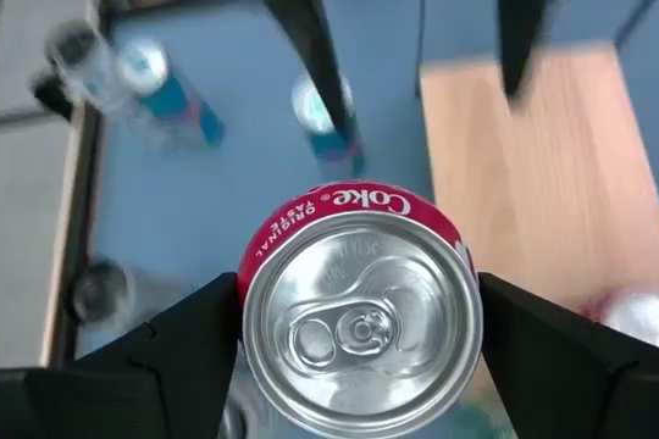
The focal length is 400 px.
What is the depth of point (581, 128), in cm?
38.6
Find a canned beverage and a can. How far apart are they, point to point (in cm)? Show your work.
Canned beverage: pixel (339, 153), depth ~ 39.6 cm
Can: pixel (361, 328), depth ~ 8.8 cm
Offset across the image ~ 9.4 cm
Depth offset = 39.6 - 8.8 = 30.8 cm
Straight-line distance = sqrt(offset across the image**2 + depth offset**2) = sqrt(9.4**2 + 30.8**2) = 32.2 cm
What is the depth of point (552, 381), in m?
0.073
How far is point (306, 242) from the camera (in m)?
0.087
